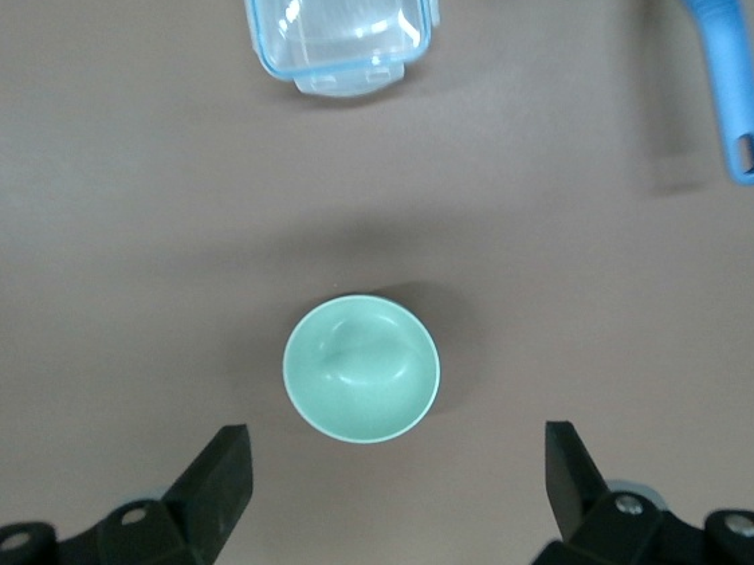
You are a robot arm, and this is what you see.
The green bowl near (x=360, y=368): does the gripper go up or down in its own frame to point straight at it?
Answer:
down
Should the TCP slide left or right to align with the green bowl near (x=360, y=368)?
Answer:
left
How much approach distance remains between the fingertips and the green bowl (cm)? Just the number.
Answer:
31.5
